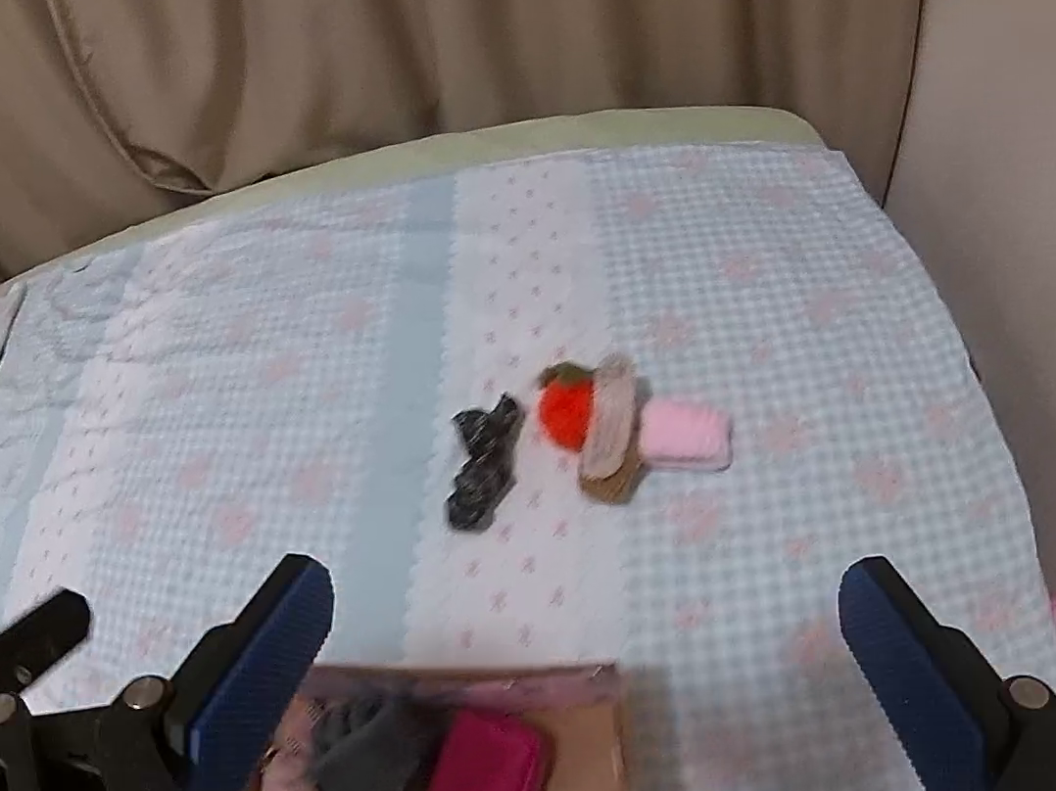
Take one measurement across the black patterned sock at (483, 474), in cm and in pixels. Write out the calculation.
Real span ~ 10.2 cm
Edge pixels: (478, 532), (489, 409)
Apparent span = sqrt((489 - 478)**2 + (532 - 409)**2) = 123 px
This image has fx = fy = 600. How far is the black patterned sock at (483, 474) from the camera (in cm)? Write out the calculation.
Depth = focal length * real span / apparent span = 600 * 10.2 / 123 = 49.8 cm
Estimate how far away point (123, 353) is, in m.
0.65
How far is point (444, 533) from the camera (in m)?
0.48
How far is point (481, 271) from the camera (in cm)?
65.0
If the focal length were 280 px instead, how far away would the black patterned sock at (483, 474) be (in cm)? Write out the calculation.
Depth = focal length * real span / apparent span = 280 * 10.2 / 123 = 23.2 cm
